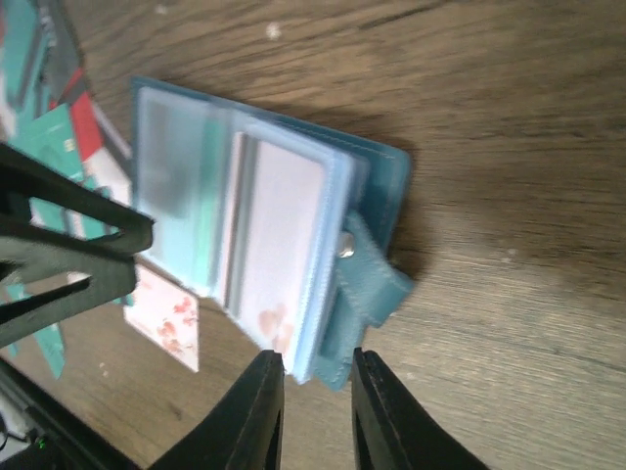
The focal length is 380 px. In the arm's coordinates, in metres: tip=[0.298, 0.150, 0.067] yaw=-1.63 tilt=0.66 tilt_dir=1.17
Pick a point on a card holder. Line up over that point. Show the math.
Card holder: pixel (255, 193)
Where the gripper would land: (395, 311)
Offset right in the image ≈ -0.060 m
Offset up in the image ≈ 0.036 m
Image right, in the arm's axes = (cos(yaw), sin(yaw)) = (cos(-1.63), sin(-1.63)) = (-0.059, -0.998)
Image up, in the arm's axes = (-sin(yaw), cos(yaw)) = (0.998, -0.059)
Move = offset right × image right + offset up × image up = -0.060 × (-0.059, -0.998) + 0.036 × (0.998, -0.059) = (0.039, 0.058) m
Goal = tip + move = (0.298, 0.150) + (0.039, 0.058) = (0.337, 0.208) m
Length of the move = √(0.039² + 0.058²) = 0.070 m
Already lined up (within 0.02 m)? 0.070 ≥ 0.02, so no
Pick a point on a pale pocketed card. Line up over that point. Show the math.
Pale pocketed card: pixel (163, 310)
Where the gripper would land: (395, 311)
Offset right in the image ≈ -0.165 m
Offset up in the image ≈ -0.050 m
Image right, in the arm's axes = (cos(yaw), sin(yaw)) = (cos(-1.63), sin(-1.63)) = (-0.059, -0.998)
Image up, in the arm's axes = (-sin(yaw), cos(yaw)) = (0.998, -0.059)
Move = offset right × image right + offset up × image up = -0.165 × (-0.059, -0.998) + (-0.050) × (0.998, -0.059) = (-0.040, 0.168) m
Goal = tip + move = (0.298, 0.150) + (-0.040, 0.168) = (0.258, 0.318) m
Length of the move = √((-0.040)² + 0.168²) = 0.173 m
Already lined up (within 0.02 m)? 0.173 ≥ 0.02, so no
